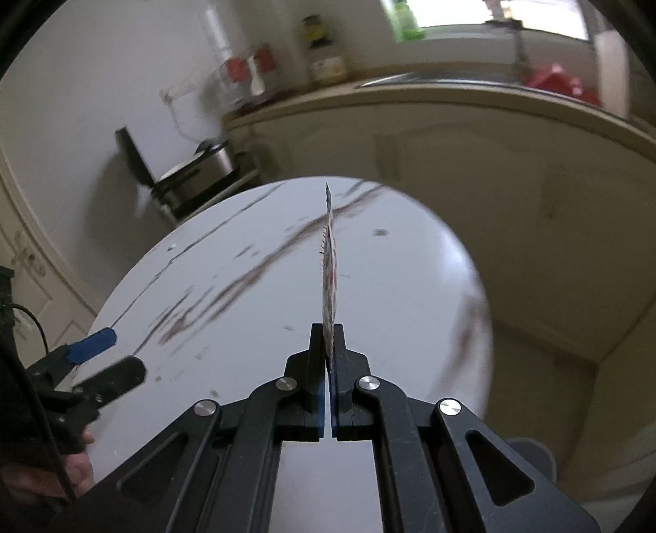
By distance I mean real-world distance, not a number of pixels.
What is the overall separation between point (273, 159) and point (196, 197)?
1.134 feet

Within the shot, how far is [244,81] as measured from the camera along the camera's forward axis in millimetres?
889

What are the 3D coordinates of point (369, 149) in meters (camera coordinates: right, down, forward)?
(0.115, -0.318, 0.646)

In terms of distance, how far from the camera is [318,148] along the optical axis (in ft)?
2.523

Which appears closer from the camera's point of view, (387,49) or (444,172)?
(444,172)

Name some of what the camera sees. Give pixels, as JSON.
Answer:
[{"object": "flat red-and-white checkered wrapper", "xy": [329, 265]}]

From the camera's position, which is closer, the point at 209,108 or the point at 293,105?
the point at 293,105

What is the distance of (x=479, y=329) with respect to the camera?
0.154m

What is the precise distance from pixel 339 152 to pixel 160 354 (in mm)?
703

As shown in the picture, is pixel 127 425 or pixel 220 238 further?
pixel 220 238

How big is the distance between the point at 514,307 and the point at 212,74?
4.964 ft

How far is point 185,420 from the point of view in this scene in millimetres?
55

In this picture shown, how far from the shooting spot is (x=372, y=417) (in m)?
0.067

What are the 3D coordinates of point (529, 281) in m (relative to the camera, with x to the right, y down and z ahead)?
(0.539, 0.040, 0.535)

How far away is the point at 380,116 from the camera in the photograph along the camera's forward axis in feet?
1.802

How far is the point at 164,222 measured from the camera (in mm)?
987

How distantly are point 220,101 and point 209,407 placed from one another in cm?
129.7

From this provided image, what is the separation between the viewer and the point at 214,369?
0.193m
